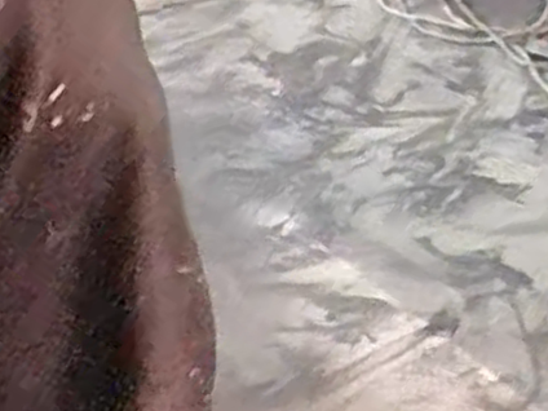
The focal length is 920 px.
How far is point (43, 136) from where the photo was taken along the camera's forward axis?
25.1cm

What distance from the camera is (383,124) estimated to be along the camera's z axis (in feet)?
3.301

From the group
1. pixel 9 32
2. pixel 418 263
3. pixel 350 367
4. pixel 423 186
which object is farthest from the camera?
pixel 423 186

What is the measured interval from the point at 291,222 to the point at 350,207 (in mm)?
65

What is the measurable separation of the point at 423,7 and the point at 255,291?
1.805 ft

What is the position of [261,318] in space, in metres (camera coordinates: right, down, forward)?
(-0.010, 0.096, 0.784)

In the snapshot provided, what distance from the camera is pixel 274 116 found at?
3.360 ft

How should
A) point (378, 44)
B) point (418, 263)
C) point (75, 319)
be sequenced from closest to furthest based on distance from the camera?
point (75, 319) → point (418, 263) → point (378, 44)

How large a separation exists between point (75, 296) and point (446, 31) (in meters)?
0.934

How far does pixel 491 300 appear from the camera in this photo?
790 mm

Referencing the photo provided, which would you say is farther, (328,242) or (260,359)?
(328,242)

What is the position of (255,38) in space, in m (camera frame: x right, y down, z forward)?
(-0.022, -0.206, 1.149)

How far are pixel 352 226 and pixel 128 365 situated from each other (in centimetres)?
57.5

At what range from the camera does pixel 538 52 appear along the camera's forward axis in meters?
1.092

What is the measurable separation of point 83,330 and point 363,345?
484 millimetres

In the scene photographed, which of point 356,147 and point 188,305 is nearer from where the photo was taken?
point 188,305

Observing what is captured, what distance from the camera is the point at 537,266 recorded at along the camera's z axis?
82.0cm

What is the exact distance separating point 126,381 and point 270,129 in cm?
69.8

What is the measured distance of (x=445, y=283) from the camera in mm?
812

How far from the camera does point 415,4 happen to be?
1207 mm

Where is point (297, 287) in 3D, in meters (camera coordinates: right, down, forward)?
(0.021, 0.073, 0.813)

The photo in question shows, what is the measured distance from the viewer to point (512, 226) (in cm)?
86.9

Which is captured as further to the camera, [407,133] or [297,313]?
[407,133]
